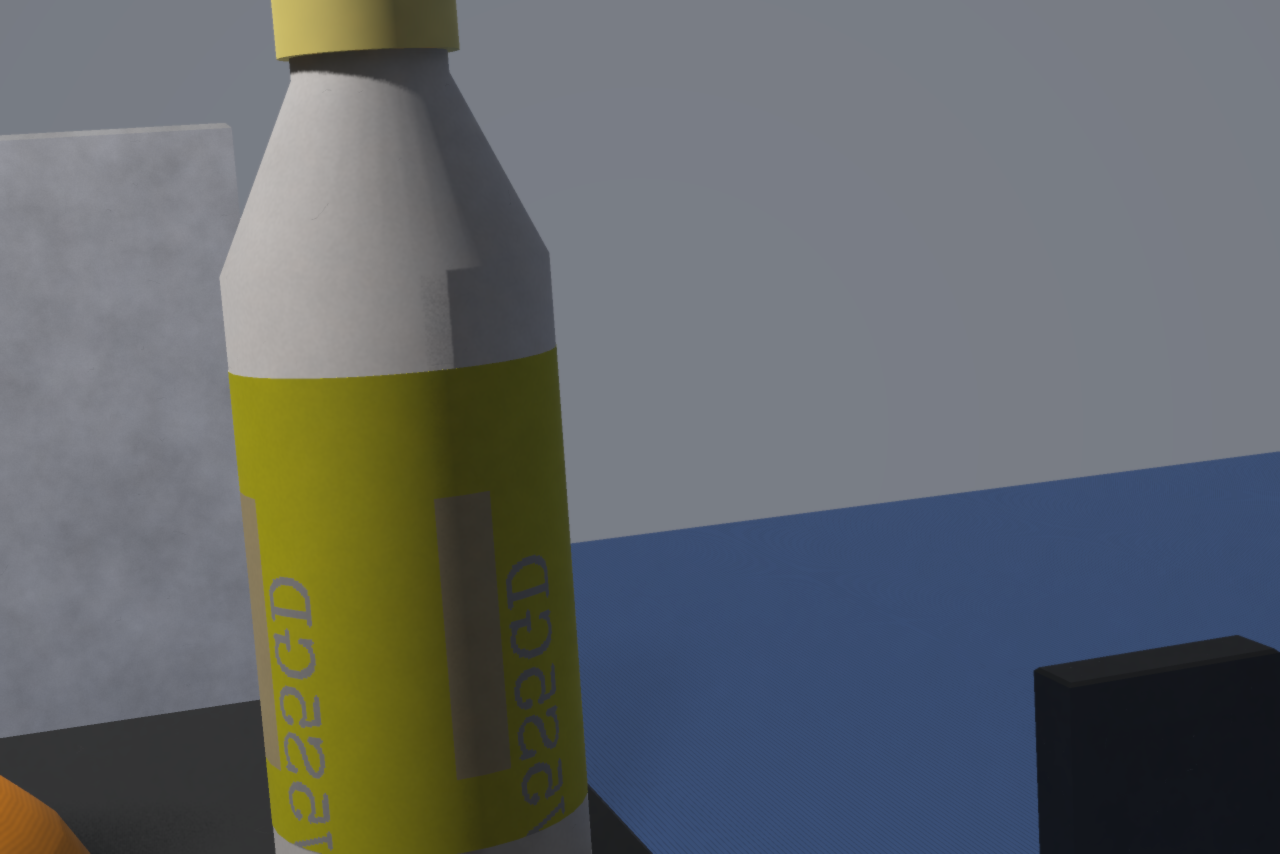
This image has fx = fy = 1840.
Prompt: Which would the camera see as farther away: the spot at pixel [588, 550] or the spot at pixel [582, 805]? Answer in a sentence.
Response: I think the spot at pixel [588, 550].

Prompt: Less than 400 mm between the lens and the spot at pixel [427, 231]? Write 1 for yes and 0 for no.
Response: 1

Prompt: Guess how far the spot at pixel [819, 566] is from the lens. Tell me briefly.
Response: Maybe 4472 mm.

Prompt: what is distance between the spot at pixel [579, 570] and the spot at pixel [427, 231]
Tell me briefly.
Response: Around 4330 mm, point to point.

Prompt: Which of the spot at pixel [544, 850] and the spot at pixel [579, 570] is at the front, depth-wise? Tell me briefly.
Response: The spot at pixel [544, 850].

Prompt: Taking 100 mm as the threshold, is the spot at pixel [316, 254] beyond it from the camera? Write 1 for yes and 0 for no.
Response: 1

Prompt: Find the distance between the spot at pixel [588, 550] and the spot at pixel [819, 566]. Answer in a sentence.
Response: It's about 670 mm.

